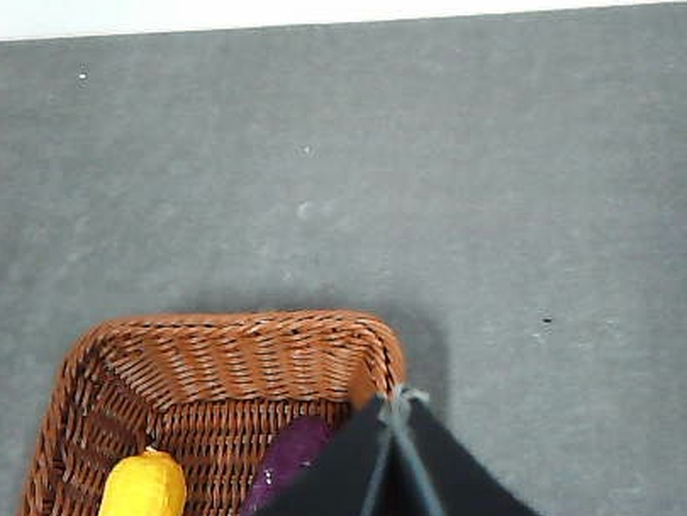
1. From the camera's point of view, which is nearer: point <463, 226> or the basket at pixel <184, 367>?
the basket at pixel <184, 367>
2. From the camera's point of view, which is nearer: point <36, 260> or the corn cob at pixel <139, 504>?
the corn cob at pixel <139, 504>
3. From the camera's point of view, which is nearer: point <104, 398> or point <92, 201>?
point <104, 398>
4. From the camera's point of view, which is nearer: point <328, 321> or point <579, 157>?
point <328, 321>
